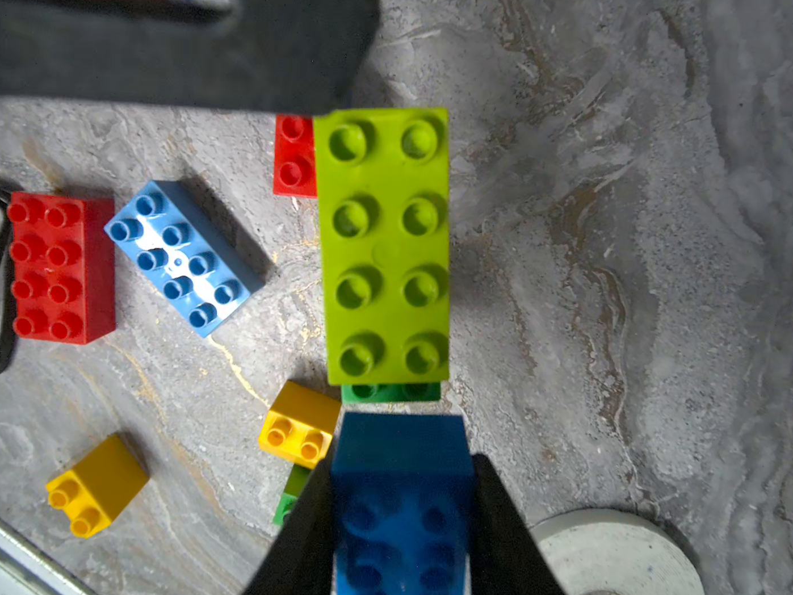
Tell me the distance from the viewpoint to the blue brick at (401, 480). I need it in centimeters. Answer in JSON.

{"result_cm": 8.2}

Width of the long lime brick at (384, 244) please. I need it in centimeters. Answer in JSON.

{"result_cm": 3.2}

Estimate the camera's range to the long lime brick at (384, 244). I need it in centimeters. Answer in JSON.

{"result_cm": 9.4}

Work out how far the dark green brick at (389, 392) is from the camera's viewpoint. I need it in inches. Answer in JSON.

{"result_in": 4.3}

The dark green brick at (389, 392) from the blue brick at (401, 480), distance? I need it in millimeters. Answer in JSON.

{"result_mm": 29}

